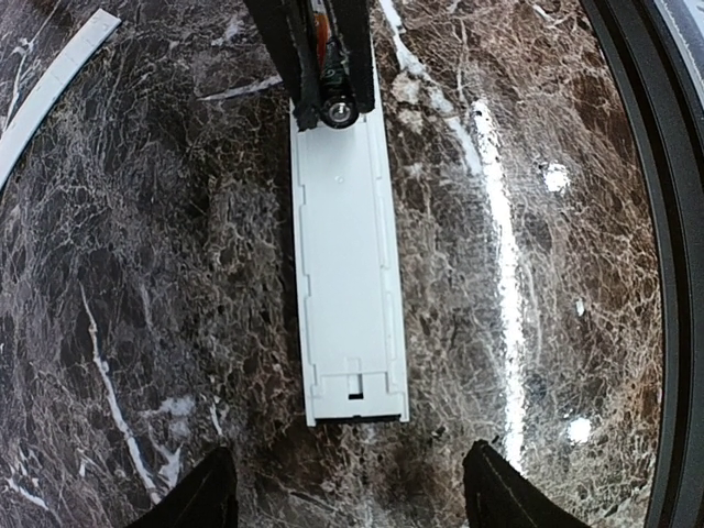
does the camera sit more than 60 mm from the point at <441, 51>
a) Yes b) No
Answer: a
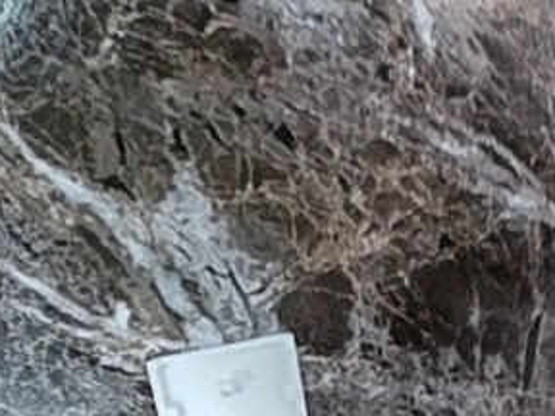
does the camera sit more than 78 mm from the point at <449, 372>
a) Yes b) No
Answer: a
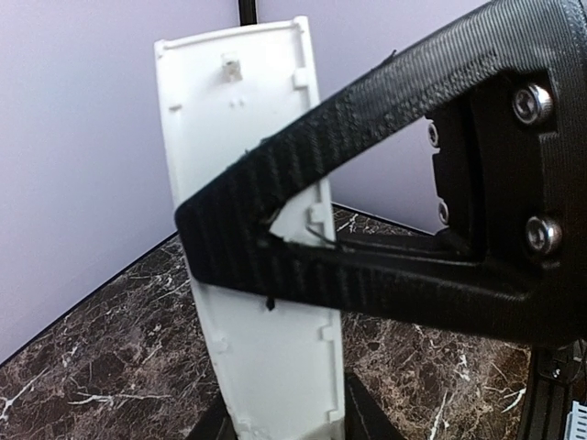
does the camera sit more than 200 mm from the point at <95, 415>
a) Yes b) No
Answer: a
